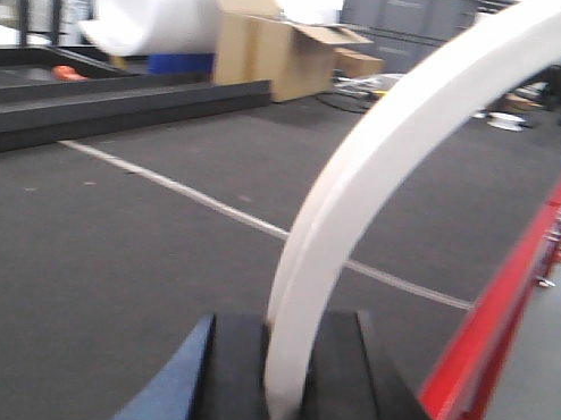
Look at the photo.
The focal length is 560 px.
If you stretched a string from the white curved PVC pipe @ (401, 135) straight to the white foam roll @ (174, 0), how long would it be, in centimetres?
184.7 centimetres.

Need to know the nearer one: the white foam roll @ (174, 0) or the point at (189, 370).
The point at (189, 370).

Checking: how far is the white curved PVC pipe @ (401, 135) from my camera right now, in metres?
0.090 metres.

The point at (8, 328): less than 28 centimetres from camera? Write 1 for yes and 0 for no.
0

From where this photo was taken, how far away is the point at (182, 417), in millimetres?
84 millimetres.

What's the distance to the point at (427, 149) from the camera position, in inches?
3.6 inches.

